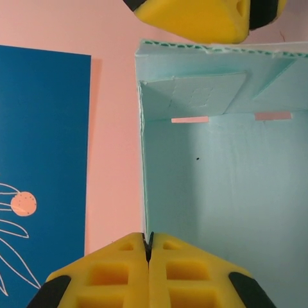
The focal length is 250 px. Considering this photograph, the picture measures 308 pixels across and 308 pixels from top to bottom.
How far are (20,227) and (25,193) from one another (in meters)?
0.051

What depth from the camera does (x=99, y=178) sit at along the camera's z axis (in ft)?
1.279

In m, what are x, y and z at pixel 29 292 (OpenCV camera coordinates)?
(-0.184, 0.205, 0.365)

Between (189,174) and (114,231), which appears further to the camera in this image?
(114,231)

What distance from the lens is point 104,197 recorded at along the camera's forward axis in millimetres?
391

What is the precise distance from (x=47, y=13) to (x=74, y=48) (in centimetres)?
6.3

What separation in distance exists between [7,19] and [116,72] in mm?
174

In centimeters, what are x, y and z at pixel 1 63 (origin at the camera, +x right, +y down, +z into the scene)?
(-22.3, -13.3, 35.8)

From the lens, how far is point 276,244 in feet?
0.382

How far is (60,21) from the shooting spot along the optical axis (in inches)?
14.83

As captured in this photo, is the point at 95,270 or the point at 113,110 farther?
the point at 113,110

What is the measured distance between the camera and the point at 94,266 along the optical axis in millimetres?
70

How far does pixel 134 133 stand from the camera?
40.2 centimetres

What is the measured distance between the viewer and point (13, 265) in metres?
0.360

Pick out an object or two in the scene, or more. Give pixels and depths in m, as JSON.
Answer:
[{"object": "paper box", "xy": [243, 193], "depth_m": 0.123}]

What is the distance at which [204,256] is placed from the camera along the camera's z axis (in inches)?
2.87

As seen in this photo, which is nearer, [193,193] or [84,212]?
[193,193]

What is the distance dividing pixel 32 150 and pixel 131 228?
7.61 inches
